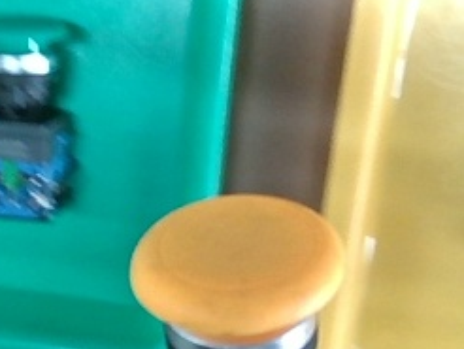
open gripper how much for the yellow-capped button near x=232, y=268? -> 1.5 inches.
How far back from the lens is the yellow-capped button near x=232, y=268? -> 5.1 inches.
